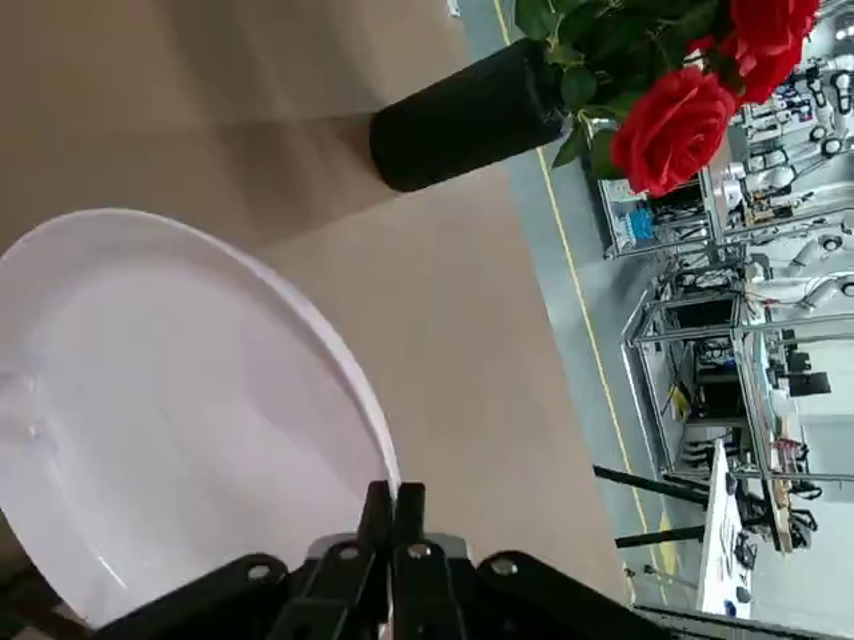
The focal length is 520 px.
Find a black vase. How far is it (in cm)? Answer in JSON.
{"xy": [497, 110], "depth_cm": 46.6}
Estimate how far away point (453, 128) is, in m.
0.496
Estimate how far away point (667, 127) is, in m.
0.394
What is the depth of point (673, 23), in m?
0.408
